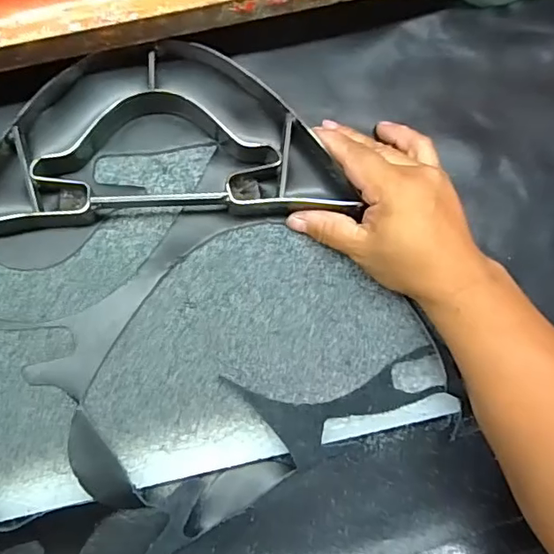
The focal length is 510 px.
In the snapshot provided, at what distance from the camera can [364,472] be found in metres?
0.398

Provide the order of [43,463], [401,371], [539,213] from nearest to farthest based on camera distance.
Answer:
[43,463]
[401,371]
[539,213]

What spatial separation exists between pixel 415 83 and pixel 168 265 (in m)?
0.236

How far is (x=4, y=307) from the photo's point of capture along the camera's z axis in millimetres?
342

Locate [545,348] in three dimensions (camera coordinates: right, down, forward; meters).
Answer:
(0.161, 0.046, 0.327)

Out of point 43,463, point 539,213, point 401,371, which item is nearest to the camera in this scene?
point 43,463

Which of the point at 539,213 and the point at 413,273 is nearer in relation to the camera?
the point at 413,273

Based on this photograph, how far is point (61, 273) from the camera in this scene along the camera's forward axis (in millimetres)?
353

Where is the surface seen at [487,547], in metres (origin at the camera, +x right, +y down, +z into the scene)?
(0.156, 0.205, 0.386)

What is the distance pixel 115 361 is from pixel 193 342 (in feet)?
0.189

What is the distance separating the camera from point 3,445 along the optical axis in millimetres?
325

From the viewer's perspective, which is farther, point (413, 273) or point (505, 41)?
point (505, 41)

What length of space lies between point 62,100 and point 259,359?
231mm

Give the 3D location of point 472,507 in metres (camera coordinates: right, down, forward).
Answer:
(0.150, 0.182, 0.400)

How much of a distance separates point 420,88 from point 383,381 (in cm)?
22.6

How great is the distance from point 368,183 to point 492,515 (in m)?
0.273

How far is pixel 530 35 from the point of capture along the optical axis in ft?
1.457

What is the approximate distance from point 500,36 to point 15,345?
0.439 m

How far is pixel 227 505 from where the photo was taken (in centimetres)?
36.7

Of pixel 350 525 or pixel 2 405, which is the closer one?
pixel 2 405

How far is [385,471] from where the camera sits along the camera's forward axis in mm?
400

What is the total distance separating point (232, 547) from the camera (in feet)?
1.201

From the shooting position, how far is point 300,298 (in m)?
0.377
